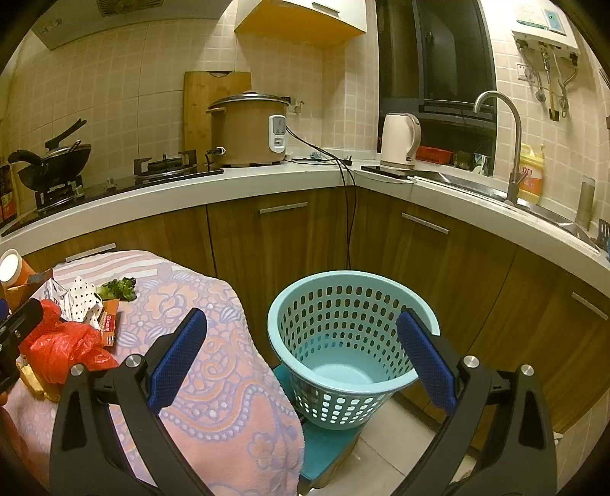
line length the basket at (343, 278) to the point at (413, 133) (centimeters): 70.0
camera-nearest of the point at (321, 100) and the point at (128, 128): point at (128, 128)
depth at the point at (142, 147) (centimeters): 74.9
